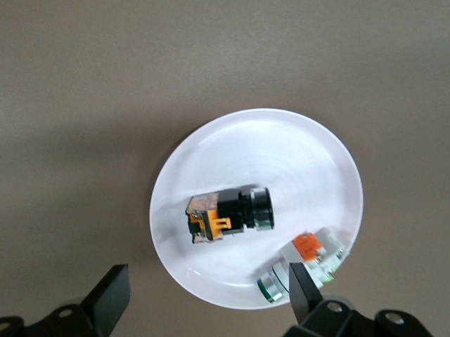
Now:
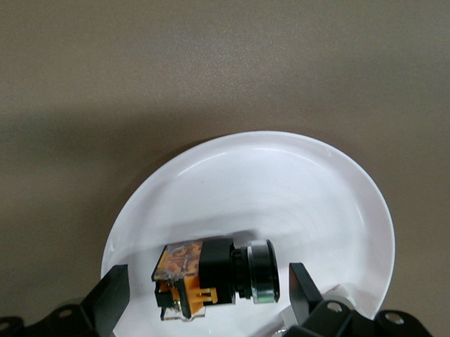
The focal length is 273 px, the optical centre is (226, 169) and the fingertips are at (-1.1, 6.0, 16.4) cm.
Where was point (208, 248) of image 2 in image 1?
[223, 194]
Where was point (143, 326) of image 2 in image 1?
[179, 257]
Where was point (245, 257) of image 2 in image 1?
[249, 199]
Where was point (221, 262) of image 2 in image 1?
[233, 201]
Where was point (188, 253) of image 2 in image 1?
[209, 199]
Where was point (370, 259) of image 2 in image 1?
[347, 205]
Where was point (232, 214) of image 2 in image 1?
[239, 172]
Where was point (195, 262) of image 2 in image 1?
[214, 202]
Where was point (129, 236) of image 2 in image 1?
[166, 190]
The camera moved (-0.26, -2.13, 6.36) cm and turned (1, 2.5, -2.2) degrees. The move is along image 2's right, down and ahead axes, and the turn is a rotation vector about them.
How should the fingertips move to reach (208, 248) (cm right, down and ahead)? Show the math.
Match in image 1: (223, 194)
Lens distortion: small
With the camera's turn undone = (223, 194) rotated by (-1, -2.5, 2.2) degrees = (210, 198)
Parallax in y = 198 − 248 = -50 px
Pixels from centre = 198 − 169 = 29 px
Depth = (focal length × move down − pixels from centre × move ahead) / parallax = (273 × (-2.13) − 29 × 6.36) / (-50) = (-581.49 − 184.44) / (-50) = -765.93 / (-50) = 15.3 cm
Right of the camera = (x − centre x) × depth / focal length = (208 − 226) × 15.3 / 273 = -1.0 cm
Down from the camera = (y − centre y) × depth / focal length = (248 − 169) × 15.3 / 273 = 4.4 cm
Offset = (right, down, depth) − fingertips = (-1.0, 4.4, 15.3) − (-1.1, 6.0, 16.4) = (0.1, -1.6, -1.1) cm
Between the fingers? maybe
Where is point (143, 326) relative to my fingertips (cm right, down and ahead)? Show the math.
Match in image 1: (179, 257)
Lens distortion: small
With the camera's turn undone = (179, 257) rotated by (-1, -2.5, 2.2) degrees = (163, 261)
Parallax in y = 261 − 326 = -65 px
Pixels from centre = 261 − 169 = 92 px
Depth = (focal length × move down − pixels from centre × move ahead) / parallax = (273 × (-2.13) − 92 × 6.36) / (-65) = (-581.49 − 585.12) / (-65) = -1166.61 / (-65) = 17.9 cm
Right of the camera ≈ -5.5 cm
Down from the camera ≈ 10.4 cm
Offset = (right, down, depth) − fingertips = (-5.5, 10.4, 17.9) − (-1.1, 6.0, 16.4) = (-4.4, 4.4, 1.5) cm
Between the fingers? no
